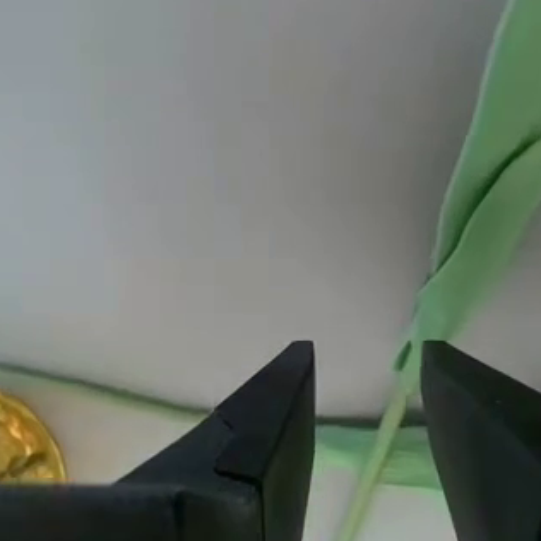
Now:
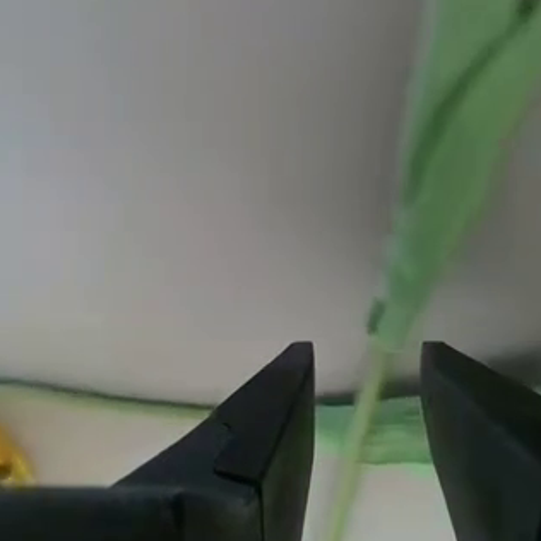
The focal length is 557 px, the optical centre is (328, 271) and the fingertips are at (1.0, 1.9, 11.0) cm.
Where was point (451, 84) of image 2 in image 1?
[494, 164]
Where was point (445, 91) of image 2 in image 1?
[489, 169]
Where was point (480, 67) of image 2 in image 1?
[521, 152]
